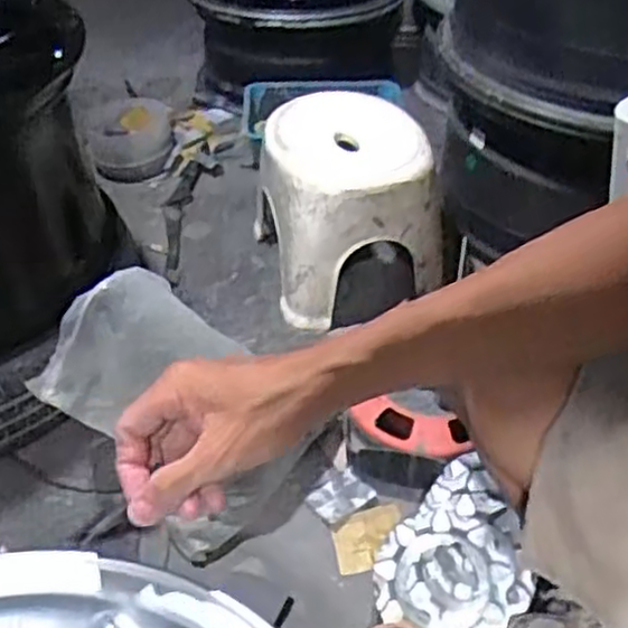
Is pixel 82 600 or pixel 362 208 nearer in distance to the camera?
pixel 82 600

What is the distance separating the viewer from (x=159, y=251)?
120.9cm

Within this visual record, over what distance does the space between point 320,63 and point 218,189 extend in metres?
0.363

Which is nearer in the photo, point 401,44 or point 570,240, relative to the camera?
point 570,240

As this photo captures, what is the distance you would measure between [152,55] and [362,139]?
27.89 inches

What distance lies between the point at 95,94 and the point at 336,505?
1.015 m

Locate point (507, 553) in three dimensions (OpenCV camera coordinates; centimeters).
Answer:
(19.6, 24.2, 78.6)

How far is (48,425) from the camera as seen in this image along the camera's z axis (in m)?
0.944

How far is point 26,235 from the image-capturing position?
99.2 cm

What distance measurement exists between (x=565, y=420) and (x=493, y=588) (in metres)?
0.349

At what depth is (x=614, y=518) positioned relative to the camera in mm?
493

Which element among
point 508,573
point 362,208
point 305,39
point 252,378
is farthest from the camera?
point 305,39

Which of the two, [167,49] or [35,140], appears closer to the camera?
[35,140]

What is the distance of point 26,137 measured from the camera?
3.159 ft

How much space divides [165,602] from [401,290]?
0.846 m

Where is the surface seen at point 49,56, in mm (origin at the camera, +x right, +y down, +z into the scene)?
(-286, -280, 865)

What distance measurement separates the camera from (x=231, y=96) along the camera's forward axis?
1523 millimetres

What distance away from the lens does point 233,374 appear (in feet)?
1.519

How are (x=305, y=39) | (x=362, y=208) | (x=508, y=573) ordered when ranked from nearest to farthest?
(x=508, y=573) → (x=362, y=208) → (x=305, y=39)

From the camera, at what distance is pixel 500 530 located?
0.808 m

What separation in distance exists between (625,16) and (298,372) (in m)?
0.734

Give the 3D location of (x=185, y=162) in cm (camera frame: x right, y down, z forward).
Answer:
(-22.4, -26.4, 138.3)

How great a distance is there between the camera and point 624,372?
488mm
